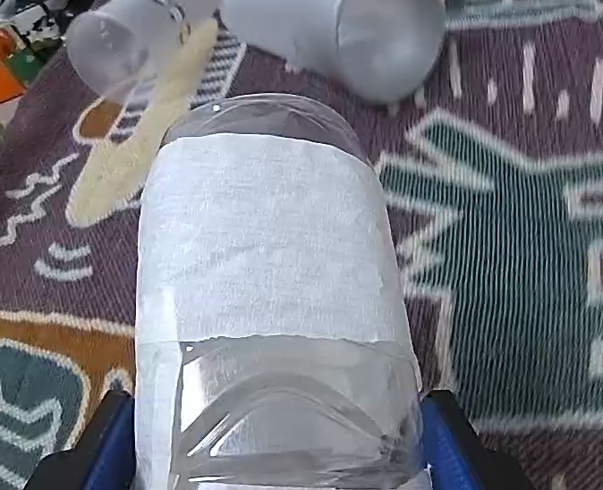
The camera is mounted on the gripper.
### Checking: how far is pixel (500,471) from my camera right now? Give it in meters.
~0.083 m

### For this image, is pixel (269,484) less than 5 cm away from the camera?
no

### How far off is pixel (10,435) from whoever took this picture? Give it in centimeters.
~26.1 cm

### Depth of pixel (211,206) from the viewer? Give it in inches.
~4.3 in

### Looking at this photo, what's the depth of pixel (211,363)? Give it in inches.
~3.7 in

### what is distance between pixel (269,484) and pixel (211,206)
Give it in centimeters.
~5.4 cm

